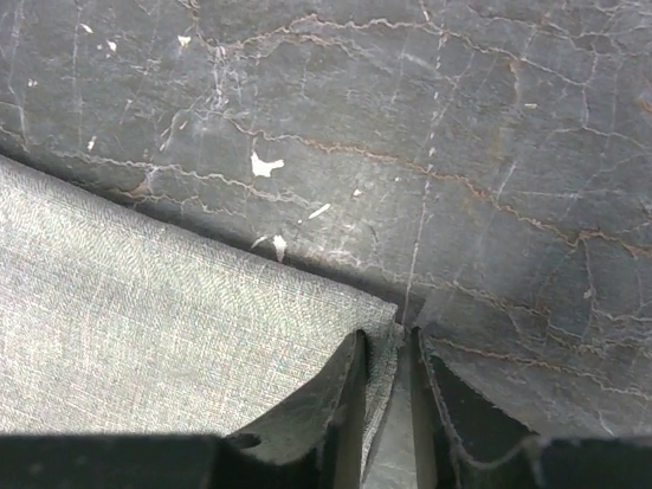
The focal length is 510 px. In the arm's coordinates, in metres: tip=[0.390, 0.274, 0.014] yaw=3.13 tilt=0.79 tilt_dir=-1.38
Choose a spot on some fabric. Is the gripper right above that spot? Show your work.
Fabric: pixel (89, 322)
Where the gripper would land: (391, 341)
Error right in the image ≈ -0.106 m
Error up in the image ≈ 0.002 m
Image right, in the arm's axes = (cos(yaw), sin(yaw)) = (cos(3.13), sin(3.13)) = (-1.000, 0.012)
Image up, in the arm's axes = (-sin(yaw), cos(yaw)) = (-0.012, -1.000)
Move = error right × image right + error up × image up = -0.106 × (-1.000, 0.012) + 0.002 × (-0.012, -1.000) = (0.106, -0.003) m
Target = tip + move = (0.390, 0.274) + (0.106, -0.003) = (0.496, 0.271) m
Length of the move = √(0.106² + (-0.003)²) = 0.106 m
Lined up (within 0.02 m)? 0.106 ≥ 0.02, so no
